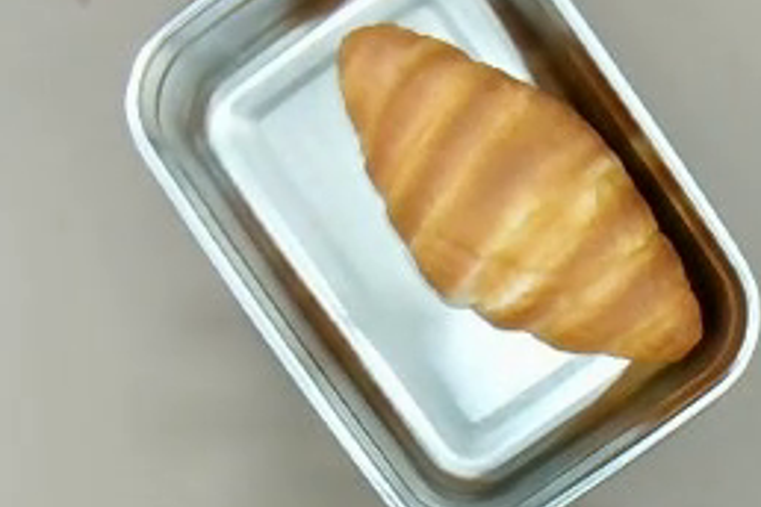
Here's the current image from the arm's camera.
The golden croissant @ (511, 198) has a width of 6.6 centimetres.
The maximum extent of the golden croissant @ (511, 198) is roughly 12.3 centimetres.
